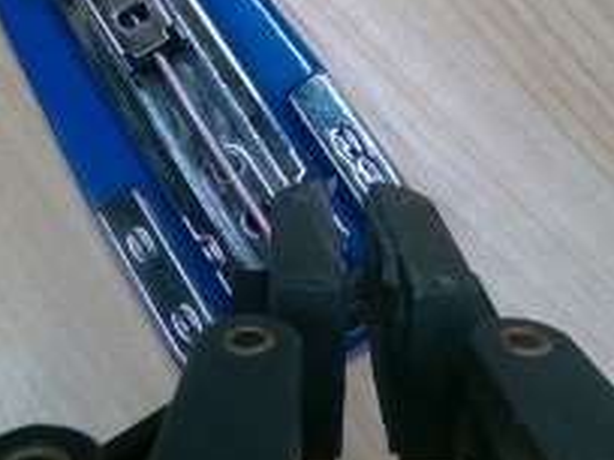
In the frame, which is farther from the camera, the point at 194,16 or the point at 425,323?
the point at 194,16

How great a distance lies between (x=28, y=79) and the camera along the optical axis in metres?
0.148

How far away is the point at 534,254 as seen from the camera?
5.34 inches

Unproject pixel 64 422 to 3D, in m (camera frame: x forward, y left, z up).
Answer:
(0.132, 0.049, -0.039)

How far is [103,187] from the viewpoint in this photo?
13.9cm

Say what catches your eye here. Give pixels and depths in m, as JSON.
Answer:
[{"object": "stapler", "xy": [109, 28], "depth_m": 0.142}]

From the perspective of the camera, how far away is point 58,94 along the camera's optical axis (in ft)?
0.472

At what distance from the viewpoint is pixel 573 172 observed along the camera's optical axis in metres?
0.139

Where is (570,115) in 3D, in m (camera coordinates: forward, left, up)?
(0.141, -0.057, 0.025)

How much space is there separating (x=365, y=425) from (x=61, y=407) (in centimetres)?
6.1

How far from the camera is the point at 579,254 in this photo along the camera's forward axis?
0.135m

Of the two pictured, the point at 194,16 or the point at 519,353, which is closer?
the point at 519,353

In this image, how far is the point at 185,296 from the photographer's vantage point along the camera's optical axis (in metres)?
0.132

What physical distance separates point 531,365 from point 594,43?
10.4 centimetres

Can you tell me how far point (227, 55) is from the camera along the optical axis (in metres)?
0.141

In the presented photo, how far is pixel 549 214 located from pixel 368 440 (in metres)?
0.059

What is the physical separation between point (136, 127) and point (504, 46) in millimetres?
83
